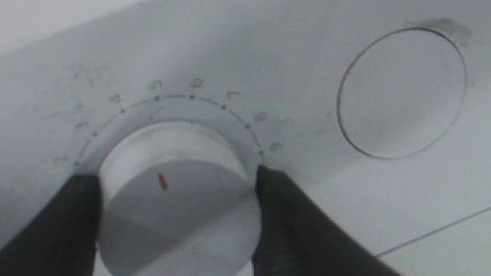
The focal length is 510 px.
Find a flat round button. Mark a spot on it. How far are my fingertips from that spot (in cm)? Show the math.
Where the fingertips would meet: pixel (174, 212), depth ~ 12.0 cm
Flat round button: pixel (403, 91), depth ~ 13.4 cm
Ahead = object depth - fingertip depth = 13.4 - 12.0 = 1.4 cm
Right of the fingertips ~ 5.9 cm
Down from the fingertips ~ -2.8 cm
Distance = sqrt(ahead**2 + right**2 + down**2) = sqrt(1.4**2 + 5.9**2 + (-2.8)**2) = 6.7 cm
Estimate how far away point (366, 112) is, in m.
0.13
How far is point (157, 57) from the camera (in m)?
0.12
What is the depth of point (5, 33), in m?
0.13
